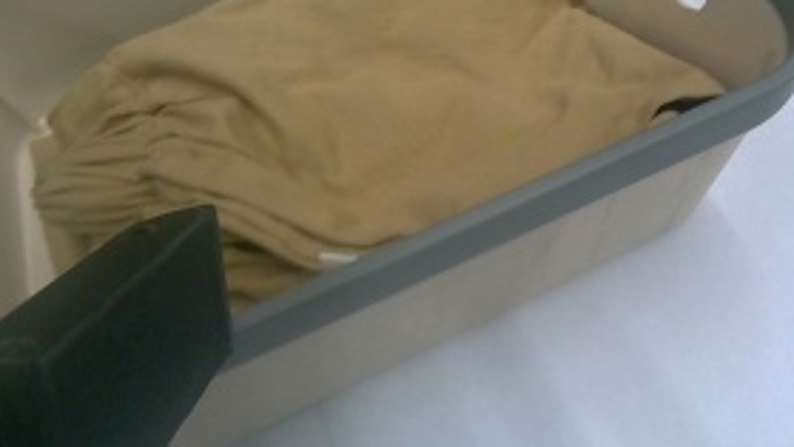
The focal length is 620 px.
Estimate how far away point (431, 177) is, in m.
0.22
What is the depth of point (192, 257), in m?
0.08
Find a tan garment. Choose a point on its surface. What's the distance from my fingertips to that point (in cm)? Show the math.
Where the fingertips would meet: pixel (519, 237), depth ≈ 11.2 cm
Tan garment: pixel (402, 78), depth ≈ 24.0 cm
Ahead = object depth - fingertip depth = 24.0 - 11.2 = 12.8 cm
Right of the fingertips ≈ -3.5 cm
Down from the fingertips ≈ -5.2 cm
Total distance = sqrt(ahead^2 + right^2 + down^2) = sqrt(12.8^2 + (-3.5)^2 + (-5.2)^2) = 14.3 cm
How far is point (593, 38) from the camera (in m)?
0.24
